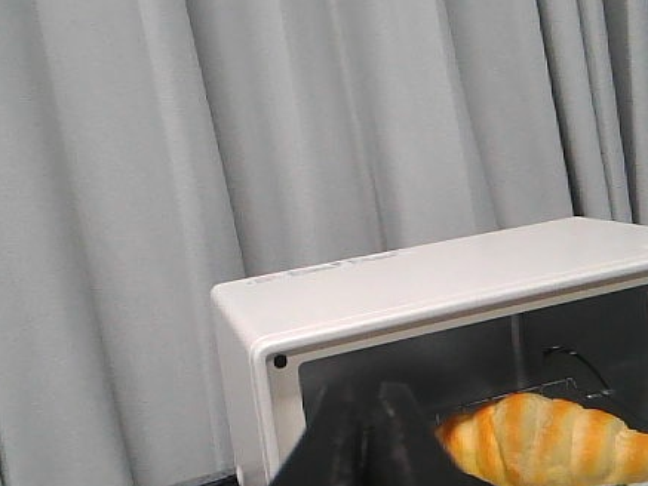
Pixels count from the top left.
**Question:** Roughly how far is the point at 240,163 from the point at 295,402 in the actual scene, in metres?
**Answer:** 0.355 metres

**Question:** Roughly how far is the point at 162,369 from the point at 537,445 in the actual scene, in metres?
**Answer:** 0.401 metres

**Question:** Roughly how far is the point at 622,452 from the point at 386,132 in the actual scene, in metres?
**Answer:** 0.408 metres

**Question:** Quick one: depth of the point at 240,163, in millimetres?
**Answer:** 732 millimetres

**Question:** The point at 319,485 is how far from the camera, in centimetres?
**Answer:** 8.2 centimetres

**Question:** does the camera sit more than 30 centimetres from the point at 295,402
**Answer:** yes

